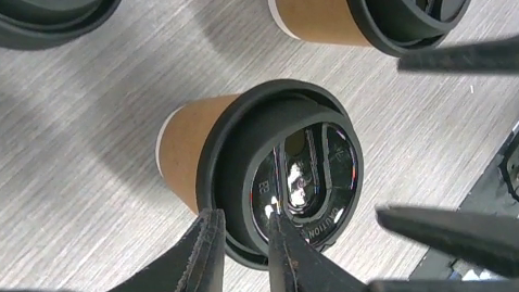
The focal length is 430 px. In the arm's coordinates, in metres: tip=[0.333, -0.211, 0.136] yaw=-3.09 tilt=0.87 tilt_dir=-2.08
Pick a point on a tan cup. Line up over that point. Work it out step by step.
Tan cup: at (184, 132)
Where the gripper would land: (200, 196)
Gap right in the picture ≈ 0.010 m, ignoring height (the point only appears left of the landing spot because of the viewpoint)
Gap up in the picture ≈ 0.024 m
Picture right, in the arm's axes = (cos(yaw), sin(yaw)) = (cos(-3.09), sin(-3.09)) = (-0.999, -0.052)
Picture up, in the arm's axes = (-sin(yaw), cos(yaw)) = (0.052, -0.999)
Move = gap right * picture right + gap up * picture up = 0.010 * (-0.999, -0.052) + 0.024 * (0.052, -0.999) = (-0.009, -0.024) m
Target = tip + move = (0.333, -0.211) + (-0.009, -0.024) = (0.324, -0.235) m
Length of the move = sqrt((-0.009)^2 + (-0.024)^2) = 0.026 m
Lined up to begin with (within 0.02 m)? 0.026 >= 0.02, so no
